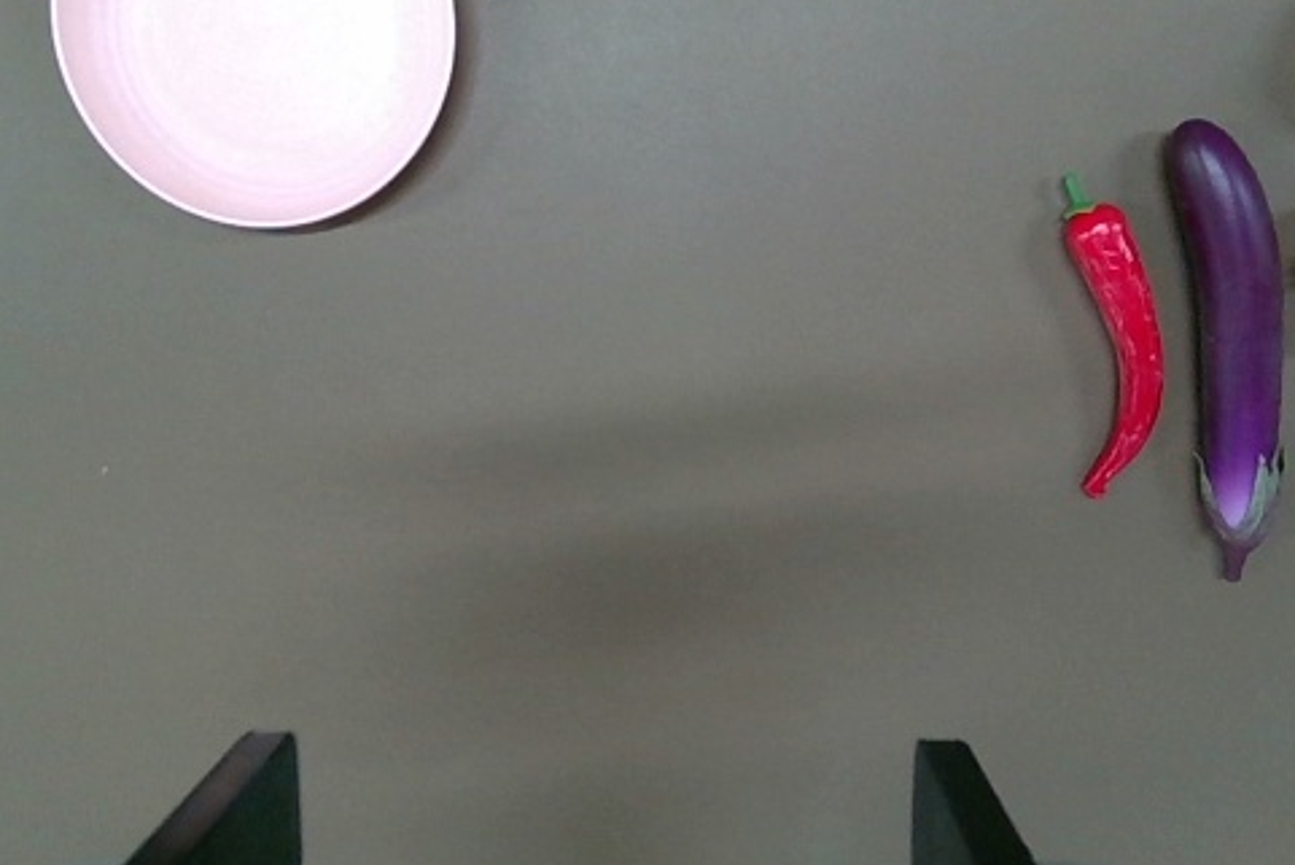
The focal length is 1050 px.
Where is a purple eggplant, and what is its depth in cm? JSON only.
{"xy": [1226, 230], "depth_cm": 51.8}
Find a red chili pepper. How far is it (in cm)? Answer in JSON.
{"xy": [1094, 230], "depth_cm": 53.2}
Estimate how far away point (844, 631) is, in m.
0.593
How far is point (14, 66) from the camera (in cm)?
53.5
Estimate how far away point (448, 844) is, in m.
0.616
